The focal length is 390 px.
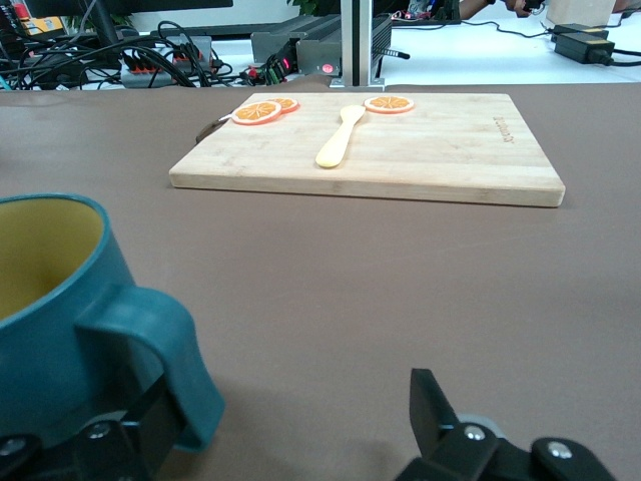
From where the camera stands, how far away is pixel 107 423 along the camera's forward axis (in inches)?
4.30

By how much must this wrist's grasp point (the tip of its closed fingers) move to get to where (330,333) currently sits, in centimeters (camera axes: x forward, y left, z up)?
(4.8, -1.4, 1.4)

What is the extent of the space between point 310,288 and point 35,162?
37.6cm

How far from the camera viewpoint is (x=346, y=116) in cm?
41.5

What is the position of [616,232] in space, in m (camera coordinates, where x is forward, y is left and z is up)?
(0.271, -0.206, 0.008)

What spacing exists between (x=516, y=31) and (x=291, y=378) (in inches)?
40.77

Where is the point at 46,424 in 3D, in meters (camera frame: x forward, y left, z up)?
(0.117, 0.085, -0.055)

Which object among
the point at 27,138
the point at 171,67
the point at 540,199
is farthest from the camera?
the point at 171,67

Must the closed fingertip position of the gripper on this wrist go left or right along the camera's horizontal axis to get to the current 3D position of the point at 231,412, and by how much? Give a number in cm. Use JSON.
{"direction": "left", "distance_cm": 3.2}

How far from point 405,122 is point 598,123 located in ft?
0.72

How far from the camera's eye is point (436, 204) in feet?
1.02

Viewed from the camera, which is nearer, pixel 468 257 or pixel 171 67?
pixel 468 257

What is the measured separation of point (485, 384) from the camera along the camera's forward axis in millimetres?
183

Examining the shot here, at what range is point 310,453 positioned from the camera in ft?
0.53

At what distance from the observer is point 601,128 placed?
0.42m

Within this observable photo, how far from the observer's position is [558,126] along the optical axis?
42.7 centimetres

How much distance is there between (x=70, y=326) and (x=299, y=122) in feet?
1.17

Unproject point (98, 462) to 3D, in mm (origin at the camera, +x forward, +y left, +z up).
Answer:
(92, 54, -52)

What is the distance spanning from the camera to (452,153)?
34.7 cm

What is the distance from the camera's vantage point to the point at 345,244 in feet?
0.91

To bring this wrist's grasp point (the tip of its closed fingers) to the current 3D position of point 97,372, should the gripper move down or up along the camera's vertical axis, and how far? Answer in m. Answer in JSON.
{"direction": "up", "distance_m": 0.021}

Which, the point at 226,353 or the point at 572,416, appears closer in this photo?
the point at 572,416

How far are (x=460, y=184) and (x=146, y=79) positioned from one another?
611mm

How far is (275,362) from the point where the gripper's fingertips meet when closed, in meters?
0.04

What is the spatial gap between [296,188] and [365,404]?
0.657ft

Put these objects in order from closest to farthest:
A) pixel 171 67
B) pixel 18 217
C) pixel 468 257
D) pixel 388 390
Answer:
pixel 18 217 → pixel 388 390 → pixel 468 257 → pixel 171 67
